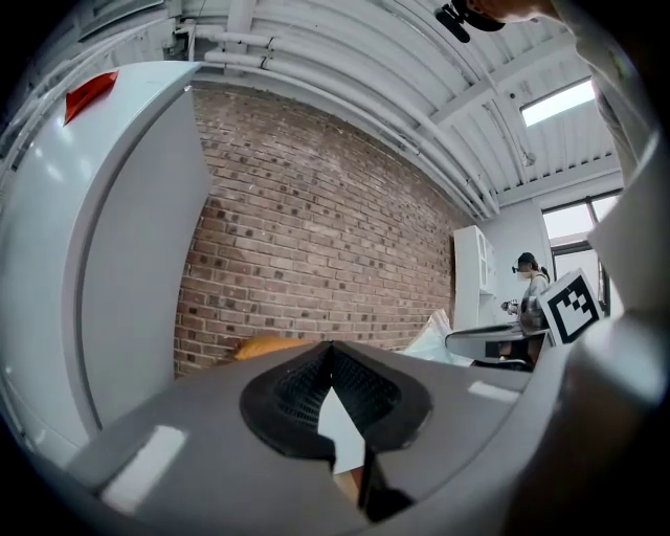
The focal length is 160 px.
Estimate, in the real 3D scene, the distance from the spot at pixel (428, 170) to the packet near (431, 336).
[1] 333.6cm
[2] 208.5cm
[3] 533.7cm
[2] 208.5cm
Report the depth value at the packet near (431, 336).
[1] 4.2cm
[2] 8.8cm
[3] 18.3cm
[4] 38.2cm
[3] 18.3cm
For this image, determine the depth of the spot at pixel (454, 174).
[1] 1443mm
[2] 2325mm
[1] 1443mm
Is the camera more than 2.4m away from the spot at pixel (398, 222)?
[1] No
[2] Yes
[1] No
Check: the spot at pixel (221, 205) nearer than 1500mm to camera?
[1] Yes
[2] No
[1] Yes
